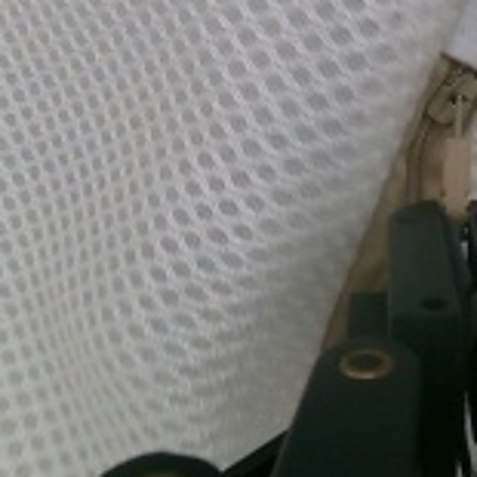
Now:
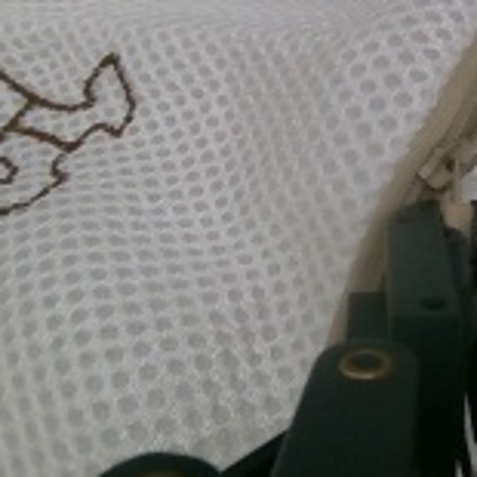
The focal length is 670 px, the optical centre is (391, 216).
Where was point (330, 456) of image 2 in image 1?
on the gripper
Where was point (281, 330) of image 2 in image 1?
out of view
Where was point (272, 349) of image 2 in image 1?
out of view
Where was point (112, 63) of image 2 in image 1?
out of view
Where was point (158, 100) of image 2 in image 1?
out of view
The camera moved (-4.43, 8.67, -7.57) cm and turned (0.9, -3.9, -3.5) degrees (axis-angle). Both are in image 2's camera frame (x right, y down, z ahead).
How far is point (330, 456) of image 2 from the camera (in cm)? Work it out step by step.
Same point in image 1: it moves with the camera, so can't triangulate
Depth by eye: about 5.9 cm
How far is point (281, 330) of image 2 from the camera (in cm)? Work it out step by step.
Same point in image 1: out of view, so can't triangulate
Depth by eye: about 11.8 cm
